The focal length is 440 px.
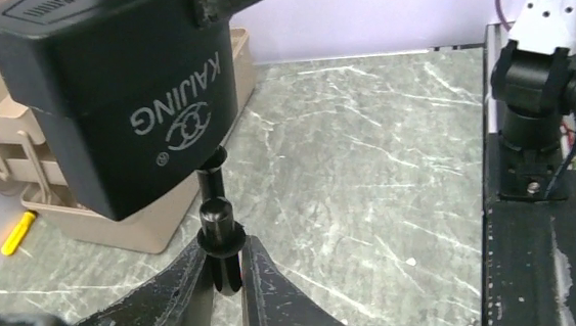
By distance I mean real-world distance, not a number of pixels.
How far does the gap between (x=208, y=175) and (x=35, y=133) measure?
46.4 cm

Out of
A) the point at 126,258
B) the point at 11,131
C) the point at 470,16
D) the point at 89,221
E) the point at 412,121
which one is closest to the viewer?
the point at 11,131

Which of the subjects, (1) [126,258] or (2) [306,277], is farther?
(1) [126,258]

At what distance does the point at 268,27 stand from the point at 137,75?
0.858m

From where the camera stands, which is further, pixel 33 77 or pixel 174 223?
pixel 174 223

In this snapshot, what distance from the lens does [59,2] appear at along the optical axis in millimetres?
78

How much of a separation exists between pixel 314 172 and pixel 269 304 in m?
0.572

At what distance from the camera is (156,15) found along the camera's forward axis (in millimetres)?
83

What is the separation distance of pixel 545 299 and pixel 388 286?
151mm

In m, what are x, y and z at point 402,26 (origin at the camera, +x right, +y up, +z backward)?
(0.205, 0.247, -0.839)

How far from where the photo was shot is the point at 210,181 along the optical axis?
0.120 meters

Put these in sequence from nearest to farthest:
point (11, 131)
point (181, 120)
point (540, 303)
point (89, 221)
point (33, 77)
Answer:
point (33, 77), point (181, 120), point (540, 303), point (11, 131), point (89, 221)

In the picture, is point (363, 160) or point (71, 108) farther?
point (363, 160)

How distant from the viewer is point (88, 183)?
0.092m

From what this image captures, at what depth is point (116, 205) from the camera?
0.095m

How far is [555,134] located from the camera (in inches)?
21.74

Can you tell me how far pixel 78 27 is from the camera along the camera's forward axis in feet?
0.234

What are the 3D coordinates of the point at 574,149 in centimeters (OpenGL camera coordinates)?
(32.9, 1.4, -54.1)

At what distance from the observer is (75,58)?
2.87 inches

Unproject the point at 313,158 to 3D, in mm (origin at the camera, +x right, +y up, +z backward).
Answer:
(37, 5, -677)

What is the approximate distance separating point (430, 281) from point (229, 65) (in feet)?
1.472

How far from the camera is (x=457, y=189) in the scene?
22.68 inches

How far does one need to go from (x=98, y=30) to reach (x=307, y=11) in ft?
2.731
